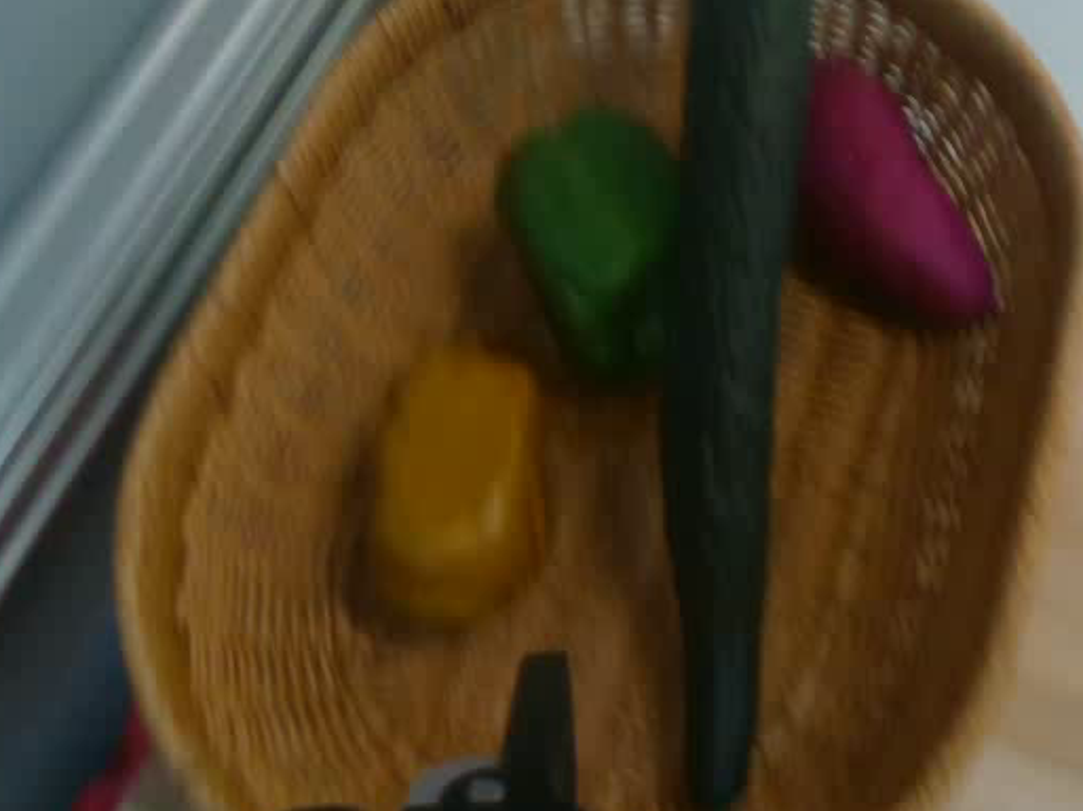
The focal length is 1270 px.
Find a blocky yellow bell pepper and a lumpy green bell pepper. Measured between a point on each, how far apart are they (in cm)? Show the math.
Blocky yellow bell pepper: pixel (454, 484), depth ≈ 38.5 cm
Lumpy green bell pepper: pixel (594, 231), depth ≈ 41.0 cm
Offset across the image ≈ 9.1 cm
Depth offset = 41.0 − 38.5 = 2.5 cm
Total distance = √(offset across the image² + depth offset²) = √(9.1² + 2.5²) = 9.4 cm
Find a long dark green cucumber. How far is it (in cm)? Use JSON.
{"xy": [733, 357], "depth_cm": 37.1}
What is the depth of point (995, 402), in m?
0.423
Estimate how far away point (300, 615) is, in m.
0.414
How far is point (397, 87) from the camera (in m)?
0.454
